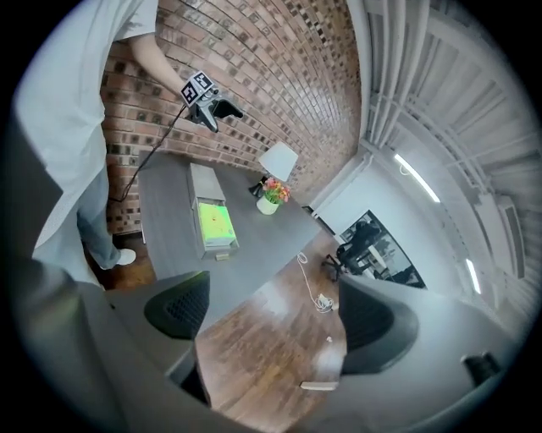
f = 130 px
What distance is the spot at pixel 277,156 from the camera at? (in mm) 669
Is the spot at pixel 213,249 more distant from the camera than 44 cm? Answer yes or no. no
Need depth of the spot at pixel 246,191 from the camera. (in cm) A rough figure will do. 82
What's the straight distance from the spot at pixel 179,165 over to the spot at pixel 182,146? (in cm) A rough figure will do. 14
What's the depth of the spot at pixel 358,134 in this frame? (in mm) 2400
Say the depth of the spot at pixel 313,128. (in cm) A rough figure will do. 128
